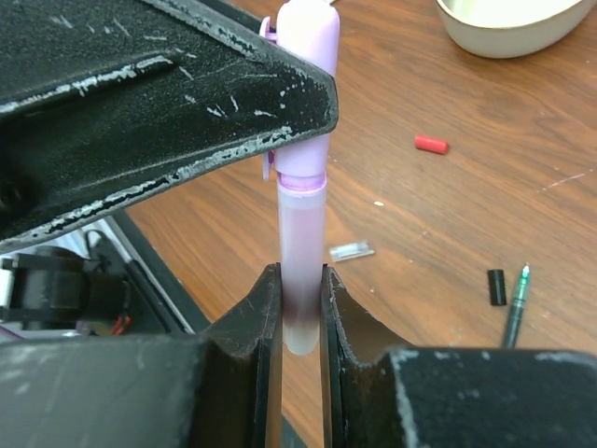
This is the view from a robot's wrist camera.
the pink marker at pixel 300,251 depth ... 112 mm.
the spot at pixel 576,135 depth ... 314 mm.
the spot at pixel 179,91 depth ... 74 mm.
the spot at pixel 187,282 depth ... 460 mm.
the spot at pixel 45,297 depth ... 367 mm.
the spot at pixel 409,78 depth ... 394 mm.
